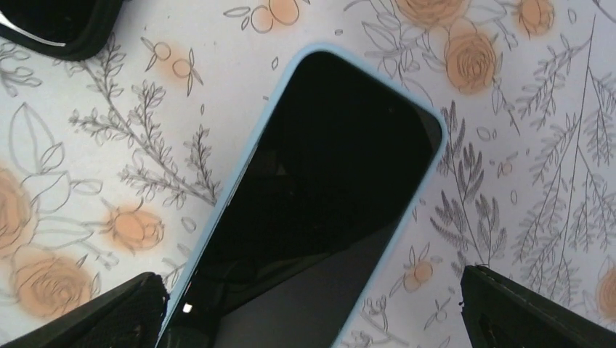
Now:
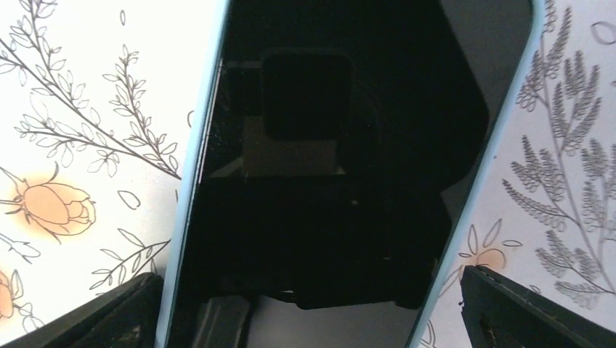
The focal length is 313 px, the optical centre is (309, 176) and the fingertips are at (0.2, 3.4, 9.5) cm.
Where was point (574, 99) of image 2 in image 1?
[469, 170]
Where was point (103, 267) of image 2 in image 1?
[162, 272]
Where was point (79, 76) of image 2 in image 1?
[168, 143]
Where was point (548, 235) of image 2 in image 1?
[457, 254]
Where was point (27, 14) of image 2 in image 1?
[141, 104]
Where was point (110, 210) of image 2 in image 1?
[174, 232]
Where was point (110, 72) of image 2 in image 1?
[189, 141]
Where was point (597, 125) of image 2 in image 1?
[482, 186]
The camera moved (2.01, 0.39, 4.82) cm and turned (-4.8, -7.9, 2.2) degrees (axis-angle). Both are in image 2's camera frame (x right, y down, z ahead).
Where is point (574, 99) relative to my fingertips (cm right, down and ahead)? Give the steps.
Same point in image 1: (469, 170)
Lens distortion: small
Corrected for the turn = (469, 170) rotated by (4.8, 7.9, -2.2) degrees = (528, 134)
Disparity in x = 528 - 574 = -46 px
Pixels from centre = 528 - 309 = 219 px
Depth = (focal length * move right - pixels from centre * move ahead) / disparity = (313 * 2.01 - 219 * 4.82) / (-46) = (629.13 - 1055.58) / (-46) = -426.45 / (-46) = 9.3 cm
Right of the camera = (x - centre x) * depth / focal length = (574 - 309) * 9.3 / 313 = 7.9 cm
Down from the camera = (y - centre y) * depth / focal length = (99 - 176) * 9.3 / 313 = -2.3 cm
From the fingertips = (right, down, depth) - fingertips = (7.9, -2.3, 9.3) - (0.2, 3.4, 9.5) = (7.7, -5.7, -0.2) cm
Is that point where the fingertips would close? no
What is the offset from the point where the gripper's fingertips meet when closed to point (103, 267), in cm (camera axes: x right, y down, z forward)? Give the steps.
Same point in image 1: (162, 272)
Lens distortion: small
Corrected for the turn = (162, 272) rotated by (4.8, 7.9, -2.2) degrees = (217, 244)
Disparity in x = 217 - 103 = 114 px
Pixels from centre = 217 - 309 = -92 px
Depth = (focal length * move right - pixels from centre * move ahead) / disparity = (313 * 2.01 - (-92) * 4.82) / 114 = (629.13 - (-443.44)) / 114 = 1072.57 / 114 = 9.4 cm
Right of the camera = (x - centre x) * depth / focal length = (103 - 309) * 9.4 / 313 = -6.2 cm
Down from the camera = (y - centre y) * depth / focal length = (267 - 176) * 9.4 / 313 = 2.7 cm
From the fingertips = (right, down, depth) - fingertips = (-6.2, 2.7, 9.4) - (0.2, 3.4, 9.5) = (-6.4, -0.7, -0.1) cm
Is that point where the fingertips would close? no
